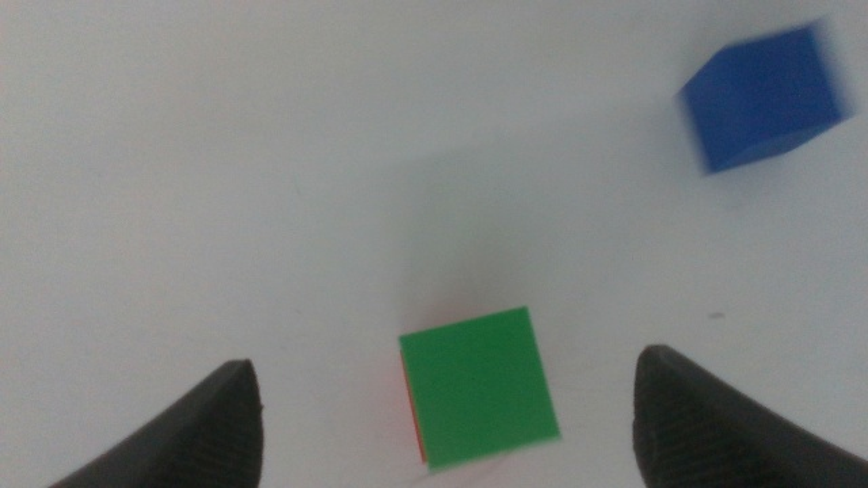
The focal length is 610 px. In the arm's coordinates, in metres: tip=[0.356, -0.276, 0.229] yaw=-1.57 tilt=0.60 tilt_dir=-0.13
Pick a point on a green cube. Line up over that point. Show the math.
Green cube: at (478, 387)
Where the gripper would land: (427, 398)
Error right in the picture ≈ 0.017 m
Error up in the picture ≈ 0.004 m
Picture right, in the arm's axes = (cos(yaw), sin(yaw)) = (cos(-1.57), sin(-1.57)) = (0.001, -1.000)
Picture up, in the arm's axes = (-sin(yaw), cos(yaw)) = (1.000, 0.001)
Move = error right * picture right + error up * picture up = 0.017 * (0.001, -1.000) + 0.004 * (1.000, 0.001) = (0.004, -0.017) m
Goal = tip + move = (0.356, -0.276) + (0.004, -0.017) = (0.360, -0.293) m
Distance to move = sqrt(0.004^2 + (-0.017)^2) = 0.017 m
Already lined up (within 0.02 m)? 0.017 < 0.02, so yes
